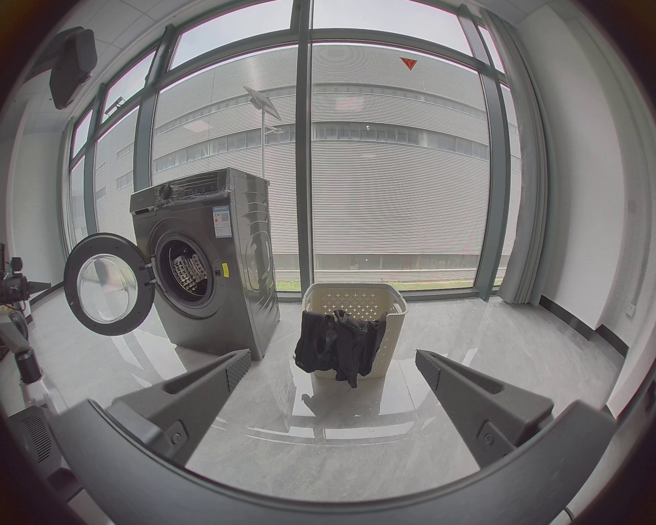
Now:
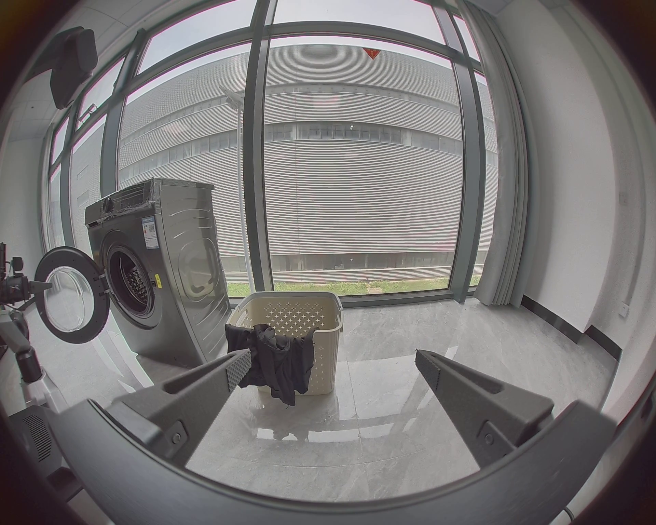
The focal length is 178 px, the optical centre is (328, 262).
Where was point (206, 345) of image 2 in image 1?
[261, 335]
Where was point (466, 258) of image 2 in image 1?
[492, 259]
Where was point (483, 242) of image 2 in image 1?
[507, 245]
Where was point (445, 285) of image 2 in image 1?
[470, 284]
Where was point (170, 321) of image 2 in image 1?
[231, 310]
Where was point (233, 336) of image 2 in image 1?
[313, 321]
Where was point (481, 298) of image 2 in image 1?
[504, 297]
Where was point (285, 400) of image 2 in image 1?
[351, 381]
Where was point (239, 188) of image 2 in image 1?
[287, 186]
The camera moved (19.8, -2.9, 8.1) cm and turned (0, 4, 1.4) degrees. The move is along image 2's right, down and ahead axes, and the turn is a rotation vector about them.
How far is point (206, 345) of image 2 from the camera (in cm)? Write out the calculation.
Match in image 1: (261, 335)
Lens distortion: too large to triangulate
Estimated depth ≈ 67.3 cm
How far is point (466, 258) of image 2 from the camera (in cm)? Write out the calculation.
Match in image 1: (492, 259)
Lens distortion: too large to triangulate
Estimated depth ≈ 111.8 cm
